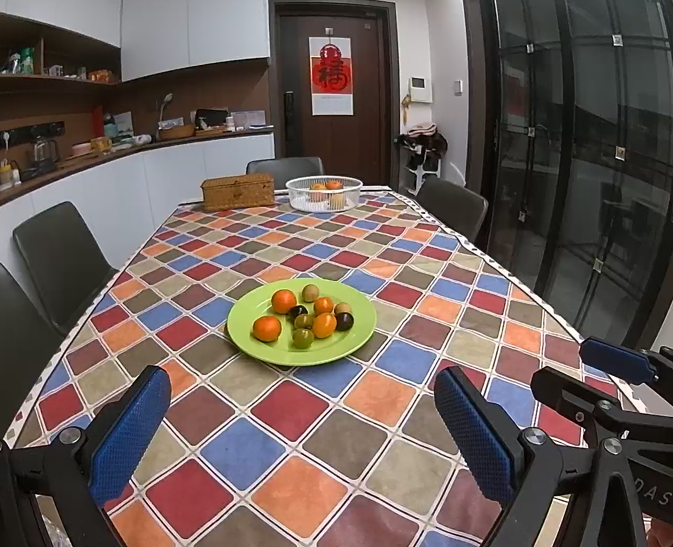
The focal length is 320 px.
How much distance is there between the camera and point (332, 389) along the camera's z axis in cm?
37.0

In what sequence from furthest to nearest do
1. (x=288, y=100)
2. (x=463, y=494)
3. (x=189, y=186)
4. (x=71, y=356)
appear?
(x=288, y=100) > (x=189, y=186) > (x=71, y=356) > (x=463, y=494)

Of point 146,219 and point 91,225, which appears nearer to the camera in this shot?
point 91,225

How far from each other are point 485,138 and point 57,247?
7.671 ft

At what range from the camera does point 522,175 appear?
1.638 metres

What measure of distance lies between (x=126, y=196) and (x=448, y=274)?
5.746 ft

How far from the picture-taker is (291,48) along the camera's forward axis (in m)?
2.071

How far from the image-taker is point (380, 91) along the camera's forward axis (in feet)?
7.738

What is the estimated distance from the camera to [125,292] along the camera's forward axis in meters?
0.562

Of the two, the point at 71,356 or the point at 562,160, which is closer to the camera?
the point at 71,356

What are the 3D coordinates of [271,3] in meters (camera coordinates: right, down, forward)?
(-0.393, -1.922, 1.650)

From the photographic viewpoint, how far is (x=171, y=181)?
192.5 centimetres

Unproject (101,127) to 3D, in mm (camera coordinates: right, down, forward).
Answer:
(-1711, -1107, 1733)

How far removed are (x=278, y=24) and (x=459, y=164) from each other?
5.718 ft

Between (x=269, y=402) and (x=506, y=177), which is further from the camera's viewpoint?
(x=506, y=177)

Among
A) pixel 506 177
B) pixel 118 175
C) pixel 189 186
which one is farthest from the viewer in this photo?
pixel 189 186

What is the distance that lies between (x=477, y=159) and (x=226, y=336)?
2007mm

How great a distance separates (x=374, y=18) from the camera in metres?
2.046

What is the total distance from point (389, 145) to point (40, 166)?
2444 millimetres

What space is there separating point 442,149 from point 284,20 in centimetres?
161.0

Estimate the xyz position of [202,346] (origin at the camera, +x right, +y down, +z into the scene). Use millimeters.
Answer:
(-194, 108, 431)

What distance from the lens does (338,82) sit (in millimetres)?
2272

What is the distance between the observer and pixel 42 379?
1.034 feet
